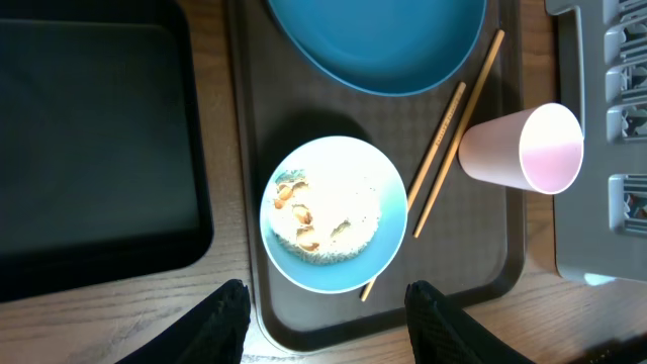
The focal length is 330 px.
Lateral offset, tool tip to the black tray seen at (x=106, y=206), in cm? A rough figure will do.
16 centimetres to the left

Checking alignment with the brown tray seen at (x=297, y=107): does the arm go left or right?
left

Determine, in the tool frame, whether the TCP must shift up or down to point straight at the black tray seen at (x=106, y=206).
down

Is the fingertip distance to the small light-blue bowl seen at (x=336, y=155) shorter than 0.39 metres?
yes

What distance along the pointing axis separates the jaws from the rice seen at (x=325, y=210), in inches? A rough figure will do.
7 inches

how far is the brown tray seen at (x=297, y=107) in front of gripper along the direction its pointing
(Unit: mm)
211 millimetres

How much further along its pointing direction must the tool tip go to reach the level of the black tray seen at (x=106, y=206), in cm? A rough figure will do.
13 centimetres

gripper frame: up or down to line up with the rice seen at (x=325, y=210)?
down

